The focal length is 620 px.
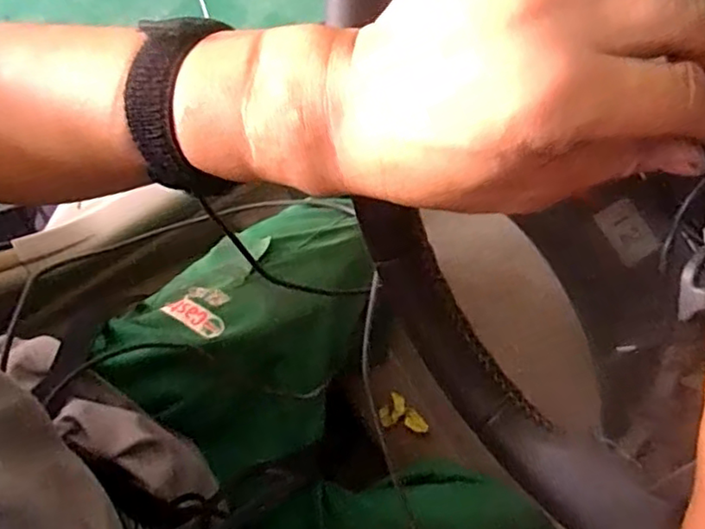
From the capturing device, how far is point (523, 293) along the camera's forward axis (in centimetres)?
80.3

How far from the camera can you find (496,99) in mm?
177

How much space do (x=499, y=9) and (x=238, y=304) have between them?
454 mm

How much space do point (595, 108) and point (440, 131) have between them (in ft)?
0.150

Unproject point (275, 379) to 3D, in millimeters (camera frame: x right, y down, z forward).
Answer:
(-73, 109, 588)

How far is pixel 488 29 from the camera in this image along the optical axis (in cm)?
17.6

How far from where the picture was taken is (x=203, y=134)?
0.229 m

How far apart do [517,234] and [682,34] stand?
0.636 m

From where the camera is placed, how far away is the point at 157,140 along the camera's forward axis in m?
0.238

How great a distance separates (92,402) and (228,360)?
4.66 inches

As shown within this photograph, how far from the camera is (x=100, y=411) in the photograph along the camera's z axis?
1.689ft

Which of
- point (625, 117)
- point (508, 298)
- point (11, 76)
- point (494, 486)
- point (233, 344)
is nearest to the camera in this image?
point (625, 117)

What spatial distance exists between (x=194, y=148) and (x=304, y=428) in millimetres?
413

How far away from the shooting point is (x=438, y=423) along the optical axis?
72.3 centimetres

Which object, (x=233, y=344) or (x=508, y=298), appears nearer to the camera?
(x=233, y=344)

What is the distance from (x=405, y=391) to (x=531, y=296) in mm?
210

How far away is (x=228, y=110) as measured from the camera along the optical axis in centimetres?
22.6

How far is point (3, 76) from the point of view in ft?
0.845

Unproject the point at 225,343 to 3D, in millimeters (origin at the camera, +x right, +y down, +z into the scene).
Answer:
(-117, 73, 573)

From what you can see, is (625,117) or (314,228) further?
(314,228)

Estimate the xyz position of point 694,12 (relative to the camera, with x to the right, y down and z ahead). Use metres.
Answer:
(0.097, -0.072, 0.173)

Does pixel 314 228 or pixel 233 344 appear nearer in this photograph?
pixel 233 344

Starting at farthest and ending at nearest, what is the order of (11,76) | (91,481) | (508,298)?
(508,298), (91,481), (11,76)
